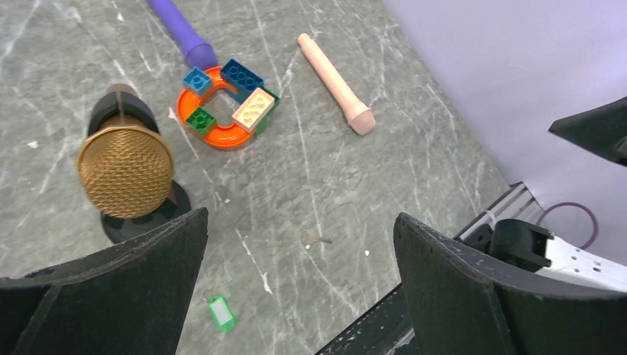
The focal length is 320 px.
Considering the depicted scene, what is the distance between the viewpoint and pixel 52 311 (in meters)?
0.061

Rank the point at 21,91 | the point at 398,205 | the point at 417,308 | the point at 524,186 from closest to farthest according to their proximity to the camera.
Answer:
1. the point at 417,308
2. the point at 21,91
3. the point at 398,205
4. the point at 524,186

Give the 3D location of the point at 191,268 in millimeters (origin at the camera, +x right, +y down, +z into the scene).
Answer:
(-50, 37, 130)

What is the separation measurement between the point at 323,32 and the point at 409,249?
2.181ft

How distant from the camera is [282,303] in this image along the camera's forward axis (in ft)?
1.509

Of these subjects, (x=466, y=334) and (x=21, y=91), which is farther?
(x=21, y=91)

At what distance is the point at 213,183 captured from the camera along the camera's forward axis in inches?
19.09

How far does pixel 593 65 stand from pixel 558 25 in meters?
0.096

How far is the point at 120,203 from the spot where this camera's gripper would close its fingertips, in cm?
9.4

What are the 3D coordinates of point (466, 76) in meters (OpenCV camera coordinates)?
(0.370, -0.247, 0.760)

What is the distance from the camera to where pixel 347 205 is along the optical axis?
1.833 feet

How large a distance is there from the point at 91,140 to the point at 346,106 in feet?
1.576

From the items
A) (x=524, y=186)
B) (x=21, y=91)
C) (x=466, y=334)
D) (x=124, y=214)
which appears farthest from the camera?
(x=524, y=186)

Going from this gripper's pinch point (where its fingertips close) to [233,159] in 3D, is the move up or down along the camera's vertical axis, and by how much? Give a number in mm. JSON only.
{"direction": "up", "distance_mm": 50}

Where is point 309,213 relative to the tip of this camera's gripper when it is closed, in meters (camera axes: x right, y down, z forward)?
(0.001, 0.038, 0.377)

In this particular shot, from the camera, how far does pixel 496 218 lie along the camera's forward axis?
0.680m

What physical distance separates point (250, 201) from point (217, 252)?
0.299 ft

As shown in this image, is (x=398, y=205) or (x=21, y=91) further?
(x=398, y=205)

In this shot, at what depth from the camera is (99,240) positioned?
1.325 ft

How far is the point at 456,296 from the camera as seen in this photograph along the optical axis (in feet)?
0.275

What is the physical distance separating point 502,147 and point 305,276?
1.924 feet

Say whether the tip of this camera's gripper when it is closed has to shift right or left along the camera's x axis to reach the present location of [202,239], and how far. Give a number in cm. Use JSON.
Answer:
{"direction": "left", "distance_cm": 4.4}

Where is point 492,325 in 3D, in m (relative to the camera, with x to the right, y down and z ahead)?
(0.038, 0.031, 0.067)

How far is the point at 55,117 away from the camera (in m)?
0.436

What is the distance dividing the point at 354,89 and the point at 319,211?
0.284 metres

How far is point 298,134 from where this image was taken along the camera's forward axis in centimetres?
57.3
